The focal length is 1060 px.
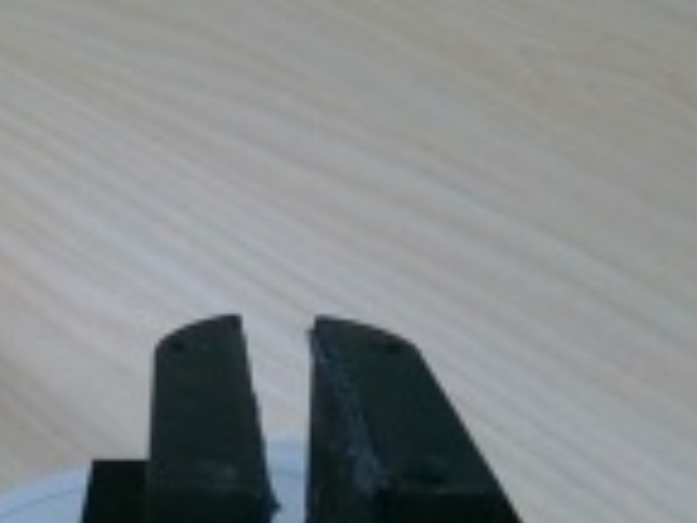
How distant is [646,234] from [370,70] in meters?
0.108

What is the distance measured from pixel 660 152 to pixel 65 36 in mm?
209

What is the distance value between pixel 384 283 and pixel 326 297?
0.018 meters

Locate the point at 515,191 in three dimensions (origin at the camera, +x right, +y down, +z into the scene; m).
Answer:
(0.051, -0.021, 0.344)

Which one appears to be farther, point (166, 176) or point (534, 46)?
point (534, 46)

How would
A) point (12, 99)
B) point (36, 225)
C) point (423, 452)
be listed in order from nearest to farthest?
point (423, 452) → point (36, 225) → point (12, 99)

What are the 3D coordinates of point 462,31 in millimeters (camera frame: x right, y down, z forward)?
(38, -80, 386)

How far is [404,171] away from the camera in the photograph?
1.141ft

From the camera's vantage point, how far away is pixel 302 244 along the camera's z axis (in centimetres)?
32.9

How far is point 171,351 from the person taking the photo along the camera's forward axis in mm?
102

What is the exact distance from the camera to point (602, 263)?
1.078 feet

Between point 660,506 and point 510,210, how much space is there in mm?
102

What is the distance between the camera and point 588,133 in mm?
359

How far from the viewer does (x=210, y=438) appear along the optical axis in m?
0.083

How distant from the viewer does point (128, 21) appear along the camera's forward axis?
0.387m

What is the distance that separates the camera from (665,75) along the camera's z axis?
375mm

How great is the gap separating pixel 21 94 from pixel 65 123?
2.3cm

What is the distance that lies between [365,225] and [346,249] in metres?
0.011

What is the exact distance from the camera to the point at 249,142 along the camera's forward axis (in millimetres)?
353

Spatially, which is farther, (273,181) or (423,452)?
(273,181)

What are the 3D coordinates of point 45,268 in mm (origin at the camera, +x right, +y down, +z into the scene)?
(-95, 2, 320)

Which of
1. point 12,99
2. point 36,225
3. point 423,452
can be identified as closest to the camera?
point 423,452
